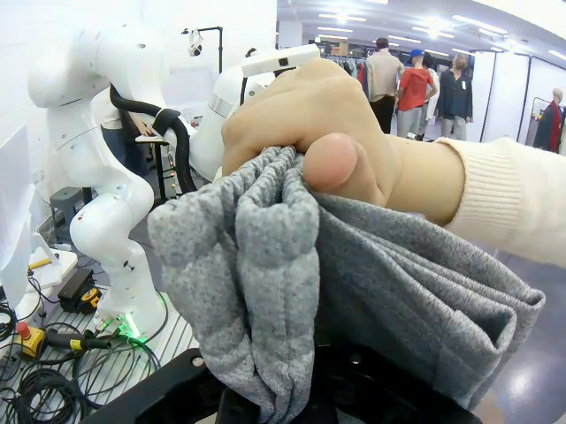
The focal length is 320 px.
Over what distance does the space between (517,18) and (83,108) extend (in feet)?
17.833

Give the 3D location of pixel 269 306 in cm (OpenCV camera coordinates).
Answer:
(-0.3, 2.1, 7.8)

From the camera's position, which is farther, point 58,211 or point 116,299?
point 58,211

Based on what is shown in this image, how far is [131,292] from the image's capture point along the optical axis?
0.709 metres

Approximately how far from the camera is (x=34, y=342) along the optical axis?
630mm

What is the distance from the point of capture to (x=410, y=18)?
15.912ft

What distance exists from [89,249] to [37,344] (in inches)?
15.56

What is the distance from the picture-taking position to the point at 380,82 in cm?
361.8

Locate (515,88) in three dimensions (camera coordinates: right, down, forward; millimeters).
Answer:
(3781, -2164, 3940)

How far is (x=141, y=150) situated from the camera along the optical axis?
2.751 meters

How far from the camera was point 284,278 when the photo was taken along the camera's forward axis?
0.251 feet

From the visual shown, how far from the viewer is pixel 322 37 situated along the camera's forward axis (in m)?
5.616

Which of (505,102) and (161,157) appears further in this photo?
(505,102)

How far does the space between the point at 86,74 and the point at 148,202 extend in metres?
0.343

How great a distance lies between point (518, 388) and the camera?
1250mm

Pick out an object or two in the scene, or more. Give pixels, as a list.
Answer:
- grey cloth [266, 266]

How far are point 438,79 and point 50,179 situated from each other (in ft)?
15.120

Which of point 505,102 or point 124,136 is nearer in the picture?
point 124,136
